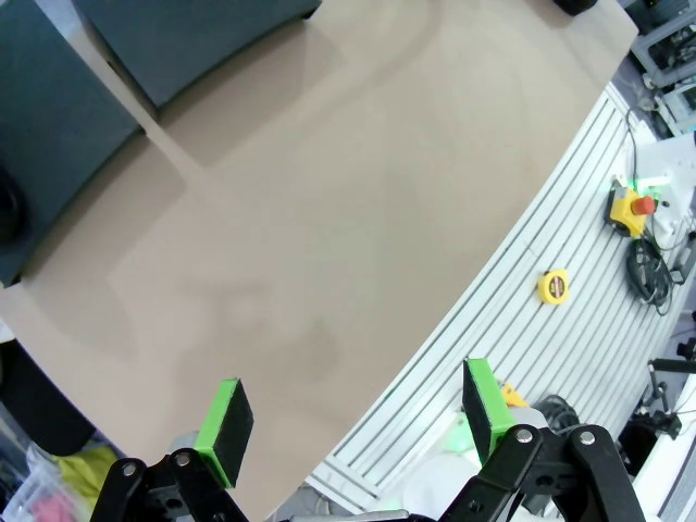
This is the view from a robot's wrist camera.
Is the camera more than 1.4 metres away from the yellow tape measure at x=554, y=285?
nope

Camera distance of the surface at x=407, y=330? Report lengths in metres.
about 0.440 metres

How far does the surface at x=575, y=374 lie from the point of view of this shot? Report lengths in metres.
about 0.667 metres

how far away is the surface at x=63, y=374 from the red stop button at x=633, y=208
Report lengths in metres.
about 0.956 metres

At what distance from the camera does the red stop button at x=633, y=208 appear? Report lengths in metres.
about 0.640 metres

